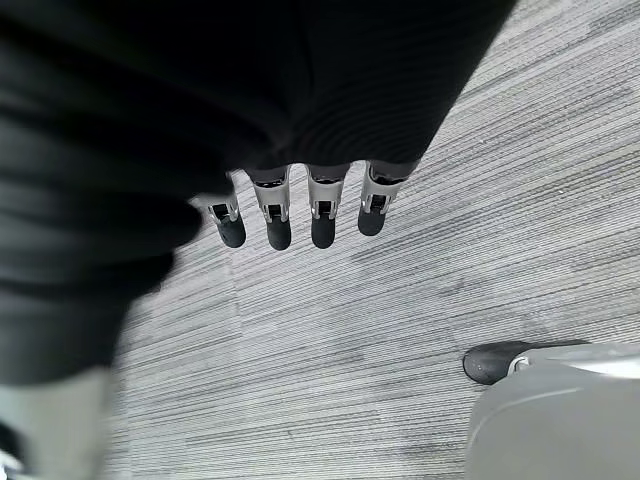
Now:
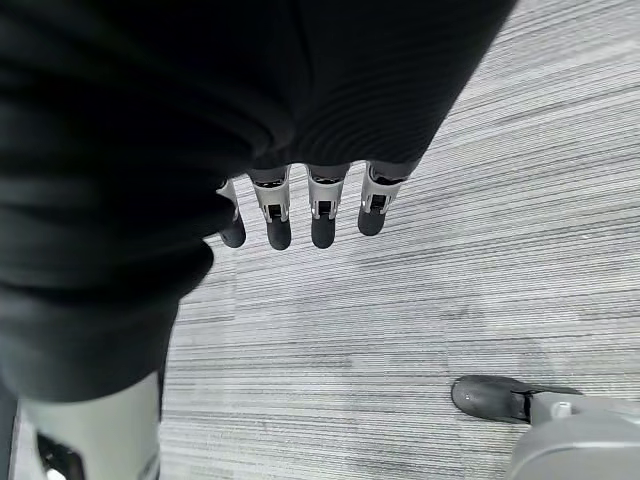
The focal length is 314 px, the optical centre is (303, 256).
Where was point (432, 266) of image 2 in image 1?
[421, 248]
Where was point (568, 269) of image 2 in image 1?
[552, 225]
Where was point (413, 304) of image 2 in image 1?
[410, 287]
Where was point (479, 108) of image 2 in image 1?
hidden
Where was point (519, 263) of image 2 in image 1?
[503, 229]
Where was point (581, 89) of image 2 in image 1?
[530, 53]
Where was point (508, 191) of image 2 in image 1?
[480, 162]
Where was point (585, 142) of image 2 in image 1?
[543, 102]
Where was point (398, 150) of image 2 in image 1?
on the gripper
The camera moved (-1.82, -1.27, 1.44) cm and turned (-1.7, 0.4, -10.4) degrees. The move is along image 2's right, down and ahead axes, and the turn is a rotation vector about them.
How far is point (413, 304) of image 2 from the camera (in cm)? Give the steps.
In image 1: (410, 287)
Lens distortion: small
With the camera's turn undone = (410, 287) rotated by (1.7, -0.4, 10.4) degrees = (401, 296)
Shift in x = 401 − 413 = -12 px
Pixels from centre = 401 − 303 = 98 px
Depth = (focal length × move right − pixels from centre × move ahead) / shift = (314 × (-1.82) − 98 × 1.44) / (-12) = (-571.48 − 141.12) / (-12) = -712.6 / (-12) = 59.4 cm
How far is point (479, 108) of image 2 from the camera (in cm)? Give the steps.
In image 1: hidden, so can't triangulate
Estimated depth ≈ 60.6 cm
